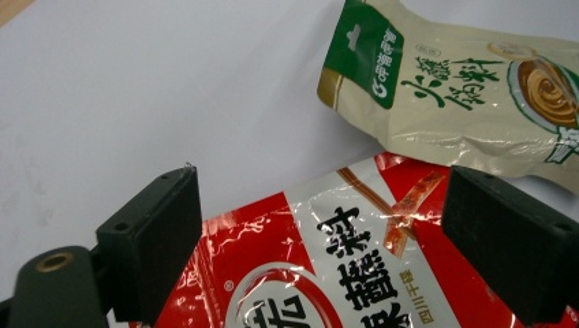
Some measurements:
How far back from the lens is point column 89, row 200, in centimeters? Use a full sentence.
Relative to the camera, point column 89, row 200 sits at a depth of 20.0 cm.
Would you say point column 92, row 148 lies more than 40 cm from where the camera is? (yes/no)
no
distance point column 247, row 161 and the red pouch at column 342, row 274
(in centimeters) Use a full sentence.
A string stretched from point column 247, row 161 to the red pouch at column 342, row 274 would measure 9.1 cm.
I need to know which is nearer the camera, point column 247, row 161 or the red pouch at column 342, row 274. Use a full sentence.
When point column 247, row 161 and the red pouch at column 342, row 274 are compared by distance to the camera, the closer is the red pouch at column 342, row 274.
need distance point column 332, row 125 to point column 540, row 239
(in centimeters) Use a full sentence.
Measured in 3D, the distance from point column 332, row 125 to point column 540, row 239 is 14.7 cm.
Please compute the straight-line distance between point column 130, row 197 and point column 89, row 200. (in centimeters) Use a full sentence.
As the crow flies, point column 130, row 197 to point column 89, row 200 is 2.9 cm.
Let me know whether point column 332, row 125 is farther from the camera than 40 cm. (yes/no)
no
Tell me the distance from the viewpoint to point column 350, row 215. (in centimeters) Use a full sentence.
From the lens, point column 350, row 215 is about 16.9 cm away.
